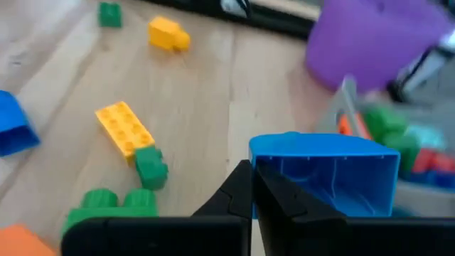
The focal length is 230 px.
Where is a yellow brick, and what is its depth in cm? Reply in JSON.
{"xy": [129, 134], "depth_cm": 22.5}
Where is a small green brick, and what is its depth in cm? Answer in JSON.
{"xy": [114, 13], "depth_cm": 34.0}
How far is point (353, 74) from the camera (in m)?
0.346
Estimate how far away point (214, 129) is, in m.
0.281
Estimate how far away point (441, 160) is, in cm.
28.2
